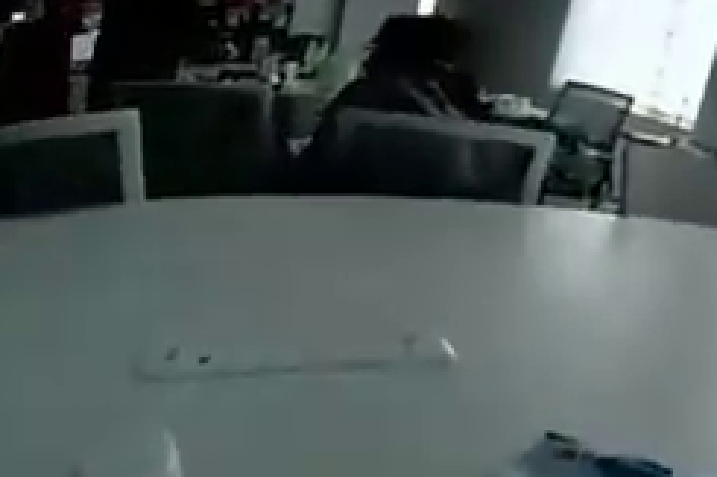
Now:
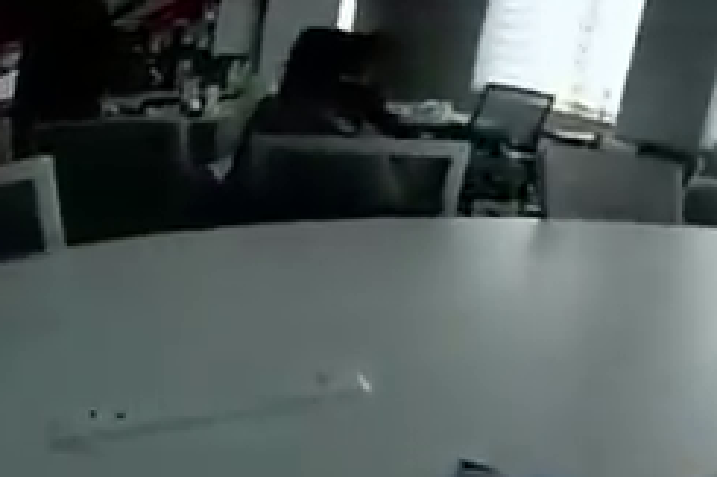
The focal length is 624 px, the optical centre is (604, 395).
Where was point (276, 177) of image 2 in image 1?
[360, 151]
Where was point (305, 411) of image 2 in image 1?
[391, 373]
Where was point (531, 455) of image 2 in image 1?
[613, 432]
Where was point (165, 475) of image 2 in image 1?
[246, 421]
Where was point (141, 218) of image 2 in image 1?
[219, 181]
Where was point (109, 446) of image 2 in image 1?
[188, 389]
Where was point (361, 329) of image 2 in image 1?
[447, 301]
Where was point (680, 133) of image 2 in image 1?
out of view
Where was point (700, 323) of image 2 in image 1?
out of view
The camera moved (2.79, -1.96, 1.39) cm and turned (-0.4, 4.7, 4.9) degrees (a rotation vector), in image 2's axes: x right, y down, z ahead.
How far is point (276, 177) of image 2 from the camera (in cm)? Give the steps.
In image 1: (360, 151)
Lens distortion: too large to triangulate
Depth ~ 107.0 cm
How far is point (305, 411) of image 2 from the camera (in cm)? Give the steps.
In image 1: (391, 373)
Lens distortion: too large to triangulate
Depth ~ 50.5 cm
